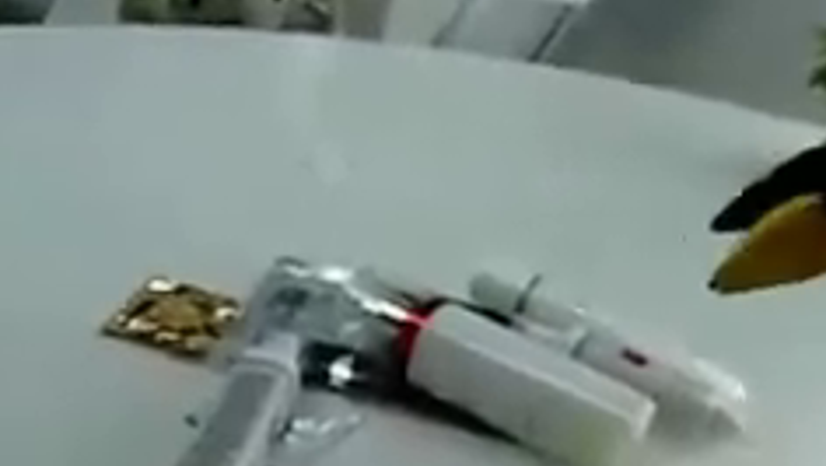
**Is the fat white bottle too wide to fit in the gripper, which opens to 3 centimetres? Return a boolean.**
true

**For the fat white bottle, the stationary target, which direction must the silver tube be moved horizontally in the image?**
right

